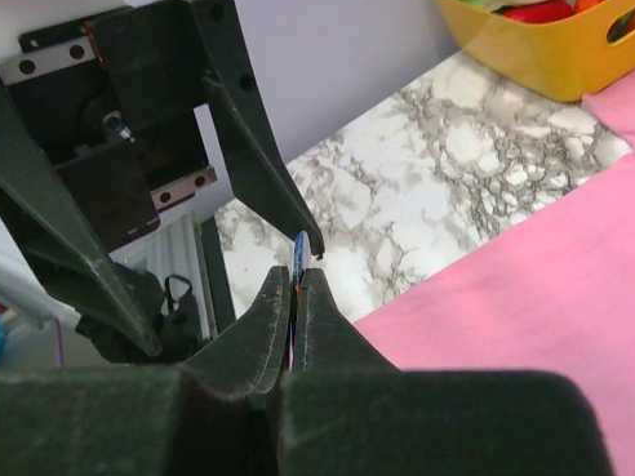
From the camera, how far is pixel <252, 213>? Reply in plain English.
Pixel <252, 213> sits 750 mm from the camera.

Say which is more distant from the camera: pixel <327, 187> or pixel <407, 205>. Reply in plain English.
Measured from the camera, the farther of pixel <327, 187> and pixel <407, 205> is pixel <327, 187>.

Let me know the depth of pixel <476, 41>. Reply in plain English.
From the lens, pixel <476, 41> is about 658 mm away.

Which sits further from the lens, pixel <323, 160> or pixel <413, 161>? Reply in plain English.
Of pixel <413, 161> and pixel <323, 160>, the more distant from the viewpoint is pixel <323, 160>.

